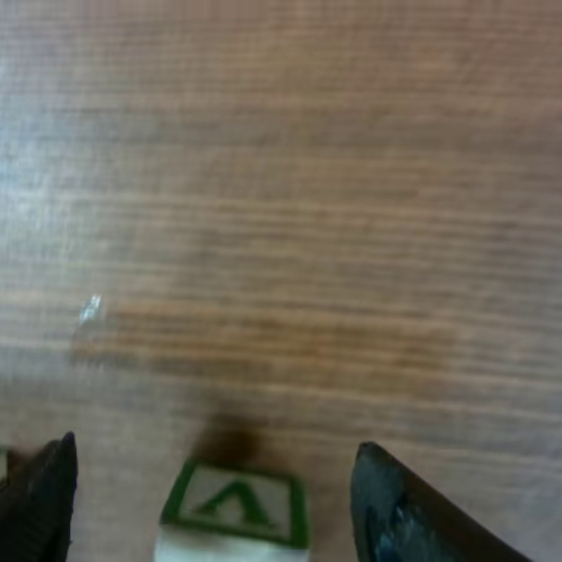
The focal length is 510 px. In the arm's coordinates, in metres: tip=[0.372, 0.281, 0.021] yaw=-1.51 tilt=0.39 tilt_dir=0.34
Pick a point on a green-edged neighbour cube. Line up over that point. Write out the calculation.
Green-edged neighbour cube: pixel (234, 517)
Going straight down, the gripper lands at: (227, 415)
Gap right in the picture: about 0.004 m
Gap up in the picture: about -0.014 m
Picture right, in the arm's axes = (cos(yaw), sin(yaw)) = (cos(-1.51), sin(-1.51)) = (0.061, -0.998)
Picture up, in the arm's axes = (-sin(yaw), cos(yaw)) = (0.998, 0.061)
Move = gap right * picture right + gap up * picture up = 0.004 * (0.061, -0.998) + (-0.014) * (0.998, 0.061) = (-0.014, -0.005) m
Target = tip + move = (0.372, 0.281) + (-0.014, -0.005) = (0.358, 0.276) m
Distance to move = sqrt((-0.014)^2 + (-0.005)^2) = 0.015 m
Already lined up (within 0.02 m)? 0.015 < 0.02, so yes
